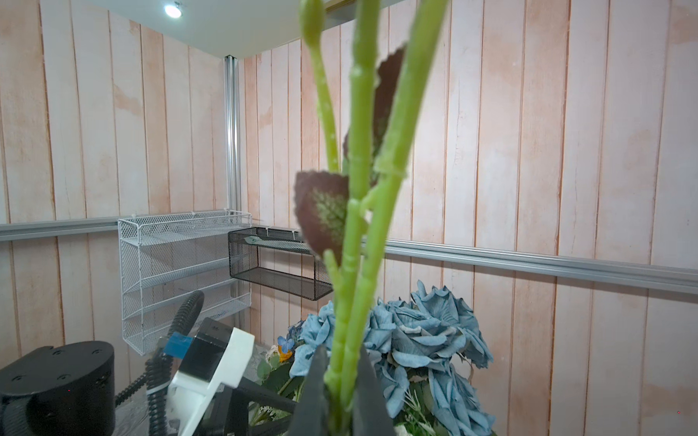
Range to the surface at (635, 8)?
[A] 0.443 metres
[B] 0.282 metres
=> [A]
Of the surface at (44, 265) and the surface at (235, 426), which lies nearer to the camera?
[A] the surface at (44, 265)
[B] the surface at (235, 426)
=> [B]
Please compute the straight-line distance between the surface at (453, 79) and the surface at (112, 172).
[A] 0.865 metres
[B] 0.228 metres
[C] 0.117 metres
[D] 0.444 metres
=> [A]
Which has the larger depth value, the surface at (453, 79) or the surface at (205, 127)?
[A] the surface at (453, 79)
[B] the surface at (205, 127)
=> [B]
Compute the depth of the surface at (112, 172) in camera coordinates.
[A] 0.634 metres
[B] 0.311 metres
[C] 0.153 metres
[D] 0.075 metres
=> [A]
